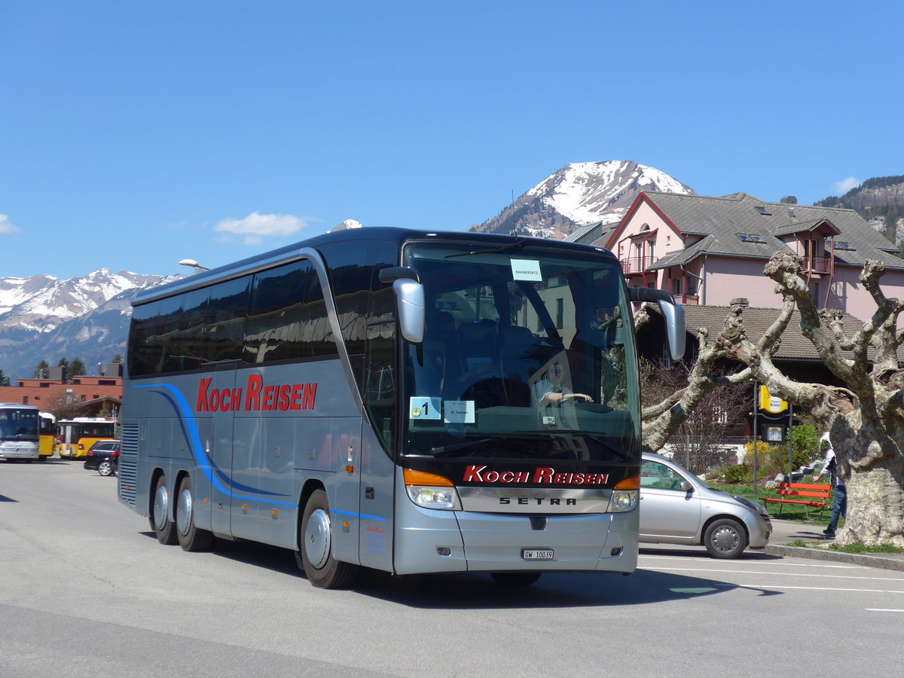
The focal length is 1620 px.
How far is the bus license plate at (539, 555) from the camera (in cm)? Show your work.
Opposite edges: (521, 554), (554, 554)
Real size: about 30.1 cm
Size in the image = 554 - 521 = 33 px
Depth = focal length * real size / size in the image = 1620 * 30.1 / 33 = 1477.6 cm
